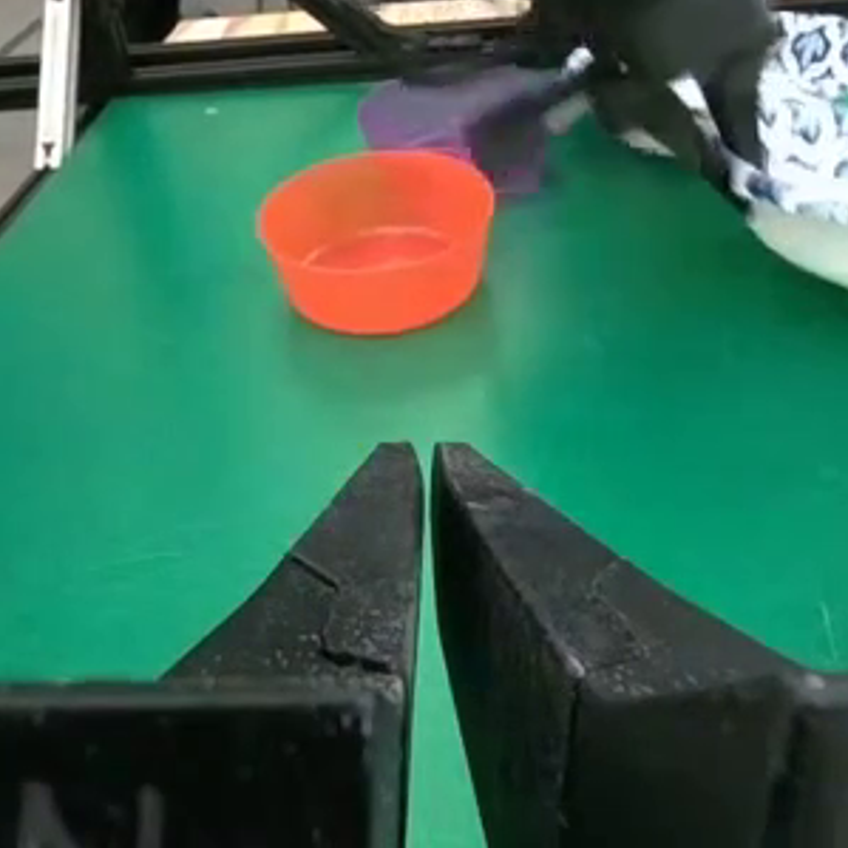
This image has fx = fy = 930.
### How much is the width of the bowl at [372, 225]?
roughly 120 millimetres

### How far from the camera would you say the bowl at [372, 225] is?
Somewhere near 546 millimetres.

